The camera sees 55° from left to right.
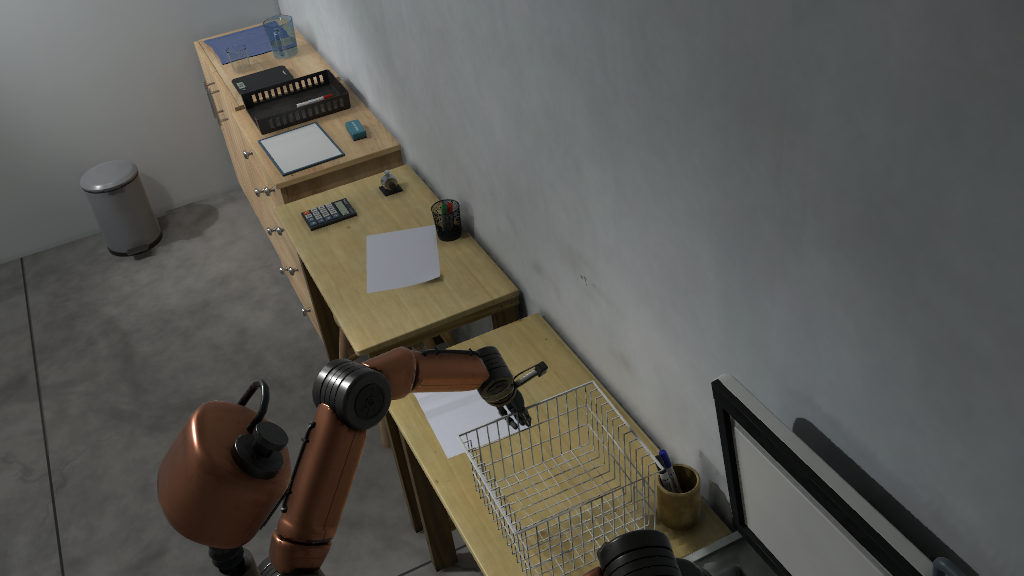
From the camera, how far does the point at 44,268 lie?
4.461m

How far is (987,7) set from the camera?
981 mm

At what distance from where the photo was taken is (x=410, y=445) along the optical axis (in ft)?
7.390

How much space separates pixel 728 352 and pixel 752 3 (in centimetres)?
64.4

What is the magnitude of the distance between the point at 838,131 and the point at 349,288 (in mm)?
1759

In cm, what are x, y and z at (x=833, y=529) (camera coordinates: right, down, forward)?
(45.7, 34.3, 139.6)

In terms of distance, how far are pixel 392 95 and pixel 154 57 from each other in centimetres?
171.3

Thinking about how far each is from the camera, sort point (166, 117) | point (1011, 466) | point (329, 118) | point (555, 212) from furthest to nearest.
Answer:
point (166, 117)
point (329, 118)
point (555, 212)
point (1011, 466)

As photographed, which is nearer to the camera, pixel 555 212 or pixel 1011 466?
pixel 1011 466

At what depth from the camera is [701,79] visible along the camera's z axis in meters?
1.502

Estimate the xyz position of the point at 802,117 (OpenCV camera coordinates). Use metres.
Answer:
(0.387, -0.227, 1.310)

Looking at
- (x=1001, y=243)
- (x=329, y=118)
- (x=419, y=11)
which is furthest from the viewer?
(x=329, y=118)

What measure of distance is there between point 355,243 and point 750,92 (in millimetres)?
1756

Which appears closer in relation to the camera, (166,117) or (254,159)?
(254,159)

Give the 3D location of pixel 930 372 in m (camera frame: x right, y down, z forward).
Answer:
(0.534, 0.108, 1.254)

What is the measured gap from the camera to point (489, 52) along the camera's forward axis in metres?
2.279

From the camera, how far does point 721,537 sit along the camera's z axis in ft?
6.397

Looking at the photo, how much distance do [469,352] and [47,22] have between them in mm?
3303

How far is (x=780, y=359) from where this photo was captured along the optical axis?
1577mm

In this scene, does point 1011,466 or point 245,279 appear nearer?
point 1011,466

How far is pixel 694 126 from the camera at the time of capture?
5.145 feet

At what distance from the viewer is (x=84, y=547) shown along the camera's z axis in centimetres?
310.2

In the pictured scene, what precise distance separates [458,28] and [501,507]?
1.243m
